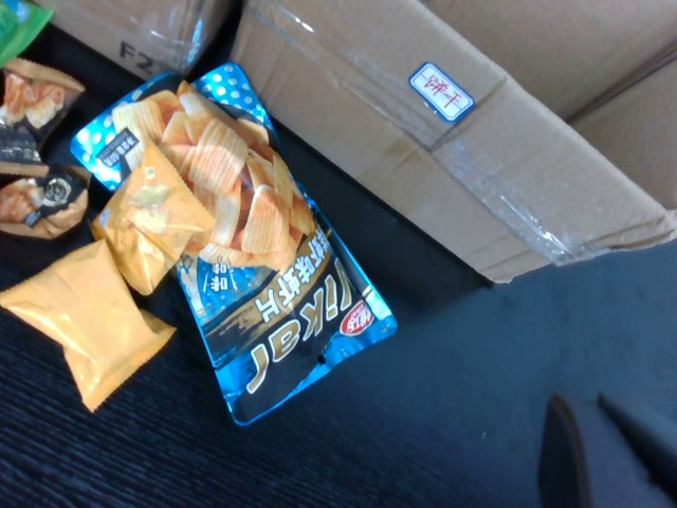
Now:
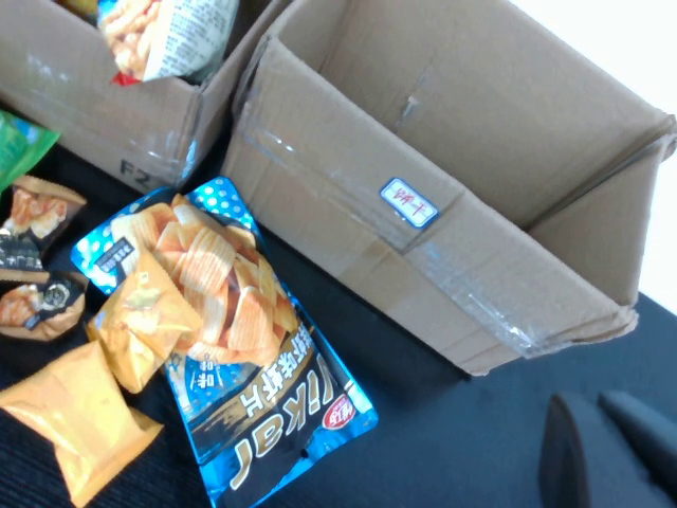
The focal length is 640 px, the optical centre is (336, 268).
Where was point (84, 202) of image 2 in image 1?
[82, 89]
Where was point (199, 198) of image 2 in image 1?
[207, 86]
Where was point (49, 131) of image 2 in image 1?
[40, 9]
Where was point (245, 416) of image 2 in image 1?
[261, 321]
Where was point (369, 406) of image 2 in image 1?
[388, 313]
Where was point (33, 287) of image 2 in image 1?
[32, 181]
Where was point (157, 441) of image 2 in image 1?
[170, 345]
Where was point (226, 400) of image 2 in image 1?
[241, 304]
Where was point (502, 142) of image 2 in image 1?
[541, 28]
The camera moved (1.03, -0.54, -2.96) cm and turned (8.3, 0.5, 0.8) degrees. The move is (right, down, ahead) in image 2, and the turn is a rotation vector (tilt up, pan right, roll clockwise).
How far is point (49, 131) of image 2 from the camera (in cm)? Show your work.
In image 1: (40, 9)
Lens distortion: small
Without the rotation = (40, 9) rotated by (-8.3, -0.5, -0.8) degrees = (44, 115)
Parallax in y = 115 - 131 = -16 px
Pixels from centre = 115 - 268 = -153 px
Depth = (focal length * move down - pixels from centre * move ahead) / parallax = (640 * (-0.54) - (-153) * (-2.96)) / (-16) = (-345.6 - 452.88) / (-16) = -798.48 / (-16) = 49.9 cm
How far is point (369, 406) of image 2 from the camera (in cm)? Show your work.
In image 1: (388, 313)
Lens distortion: small
Without the rotation = (388, 313) rotated by (-8.3, -0.5, -0.8) degrees = (385, 407)
Parallax in x = 385 - 369 = 16 px
Pixels from centre = 385 - 336 = 49 px
Depth = (focal length * move right - pixels from centre * move ahead) / parallax = (640 * 1.03 - 49 * (-2.96)) / 16 = (659.2 - (-145.04)) / 16 = 804.24 / 16 = 50.3 cm
